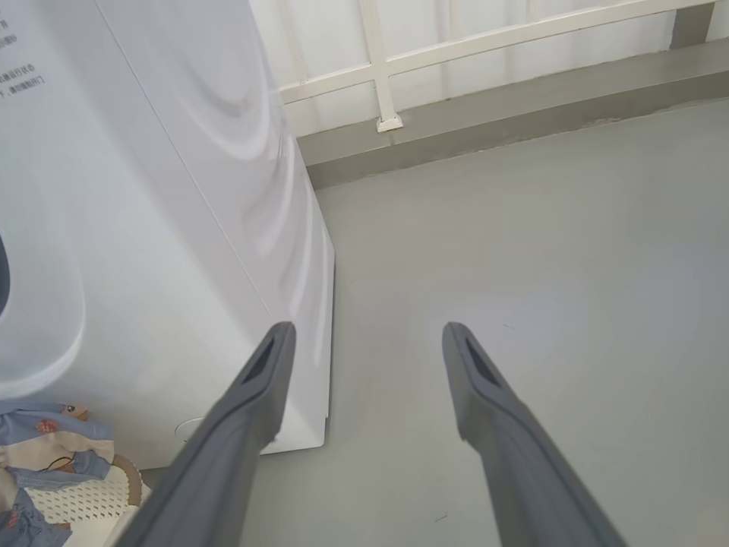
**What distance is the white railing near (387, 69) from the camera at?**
Approx. 34.6 inches

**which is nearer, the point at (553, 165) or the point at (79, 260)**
The point at (79, 260)

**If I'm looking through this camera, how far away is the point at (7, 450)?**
Approx. 11.8 inches

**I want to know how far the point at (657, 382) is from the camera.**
Approx. 16.8 inches

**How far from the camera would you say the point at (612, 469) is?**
Approx. 14.8 inches

